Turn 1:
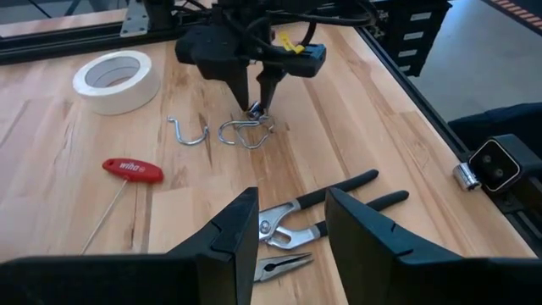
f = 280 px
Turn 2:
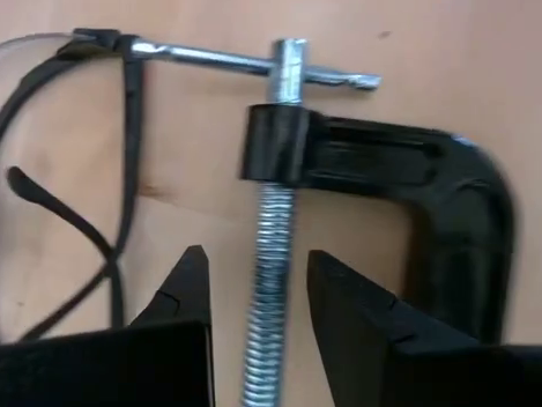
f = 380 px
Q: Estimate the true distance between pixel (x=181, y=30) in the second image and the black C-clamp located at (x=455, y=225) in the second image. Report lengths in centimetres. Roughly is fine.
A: ~11 centimeters
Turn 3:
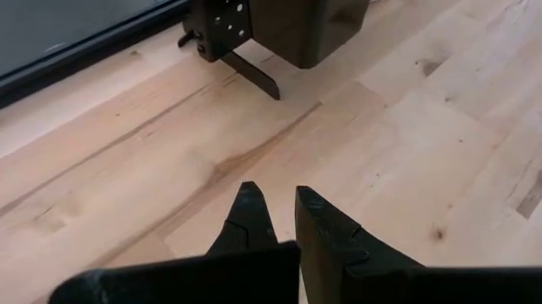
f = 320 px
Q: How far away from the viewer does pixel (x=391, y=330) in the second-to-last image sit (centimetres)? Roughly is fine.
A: ~6 centimeters
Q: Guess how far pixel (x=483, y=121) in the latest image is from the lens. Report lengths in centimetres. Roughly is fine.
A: ~29 centimeters
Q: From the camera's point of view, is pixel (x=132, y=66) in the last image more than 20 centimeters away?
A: yep
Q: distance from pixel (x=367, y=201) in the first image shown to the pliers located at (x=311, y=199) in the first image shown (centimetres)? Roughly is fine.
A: ~6 centimeters
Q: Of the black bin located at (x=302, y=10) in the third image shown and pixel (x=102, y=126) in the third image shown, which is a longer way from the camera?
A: pixel (x=102, y=126) in the third image shown
